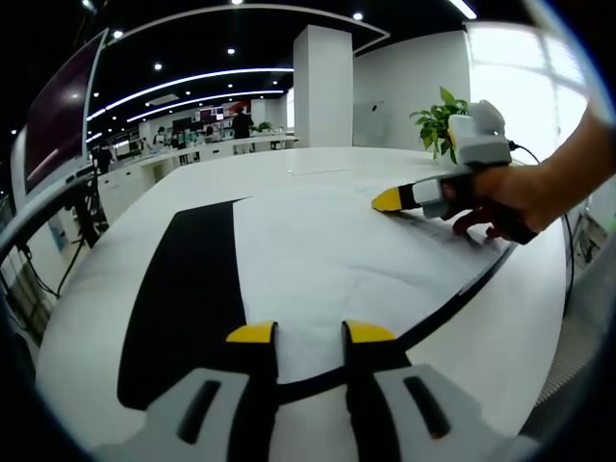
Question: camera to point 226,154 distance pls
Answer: 199.4 cm

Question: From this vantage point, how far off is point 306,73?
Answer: 219.1 cm

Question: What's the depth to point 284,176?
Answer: 46.3 cm

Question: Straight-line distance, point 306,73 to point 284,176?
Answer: 268.5 cm

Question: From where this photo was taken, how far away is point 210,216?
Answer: 27.8 cm

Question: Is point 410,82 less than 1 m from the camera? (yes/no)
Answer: no

